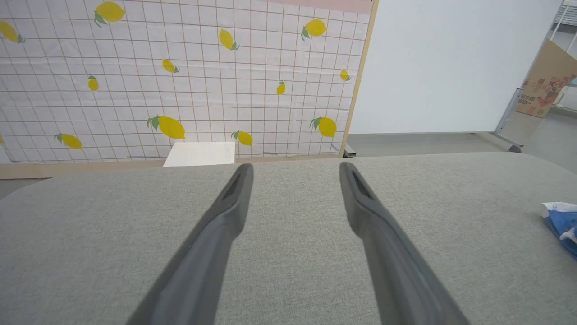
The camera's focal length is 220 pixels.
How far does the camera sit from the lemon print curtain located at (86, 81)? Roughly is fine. Its depth is about 26 in.
